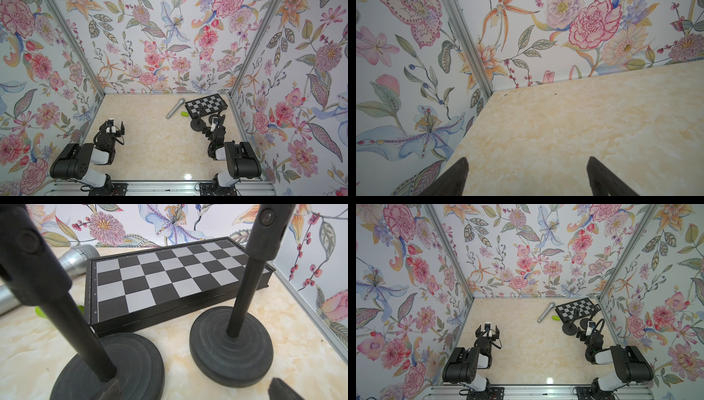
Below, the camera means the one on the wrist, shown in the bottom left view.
(1) Work out where to send the fingers, relative to themselves, to reach the chessboard at (171, 277).
(A) 0.045 m to the right, 0.003 m up, 0.197 m forward
(B) 0.045 m to the left, 0.003 m up, 0.197 m forward
Solution: B
(2) Compared with the jaws, is the black microphone stand at (132, 360) on the left or the right?
(A) right
(B) left
Solution: B
(3) What forward advance puts the fingertips level with the black microphone stand at (132, 360)?
(A) 0.069 m
(B) 0.122 m
Solution: A
